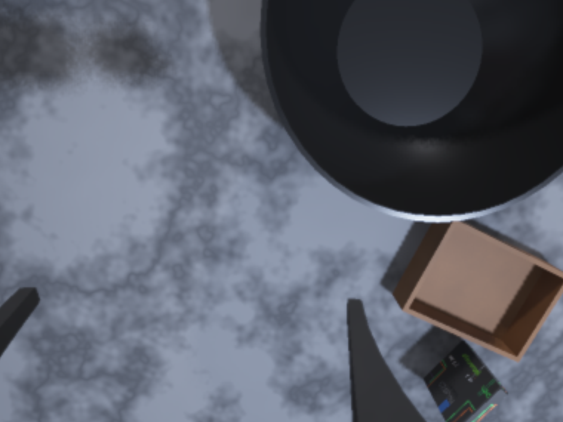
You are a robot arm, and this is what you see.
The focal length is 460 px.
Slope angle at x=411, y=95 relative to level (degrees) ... 0
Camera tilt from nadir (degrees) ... 14
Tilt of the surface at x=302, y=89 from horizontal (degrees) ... 54
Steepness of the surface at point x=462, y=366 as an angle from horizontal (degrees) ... 90
